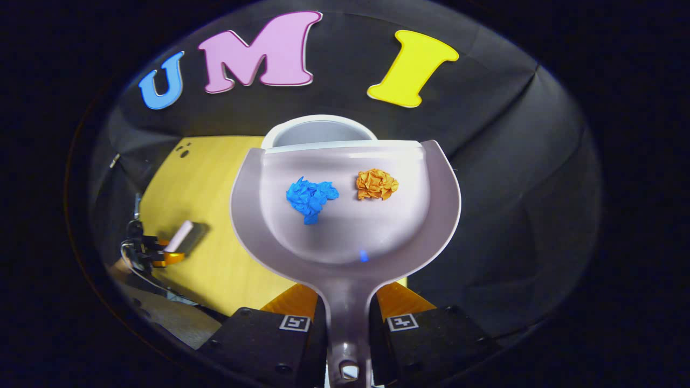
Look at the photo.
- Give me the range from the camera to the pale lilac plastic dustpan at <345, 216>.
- Roughly 16.8 cm.
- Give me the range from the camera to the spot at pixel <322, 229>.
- Roughly 16.4 cm.
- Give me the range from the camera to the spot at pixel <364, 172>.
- Roughly 17.3 cm.
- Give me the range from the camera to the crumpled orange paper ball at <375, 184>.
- Roughly 16.6 cm.
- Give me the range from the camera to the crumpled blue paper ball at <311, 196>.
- Roughly 17.0 cm.
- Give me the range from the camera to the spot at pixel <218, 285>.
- Roughly 30.4 cm.
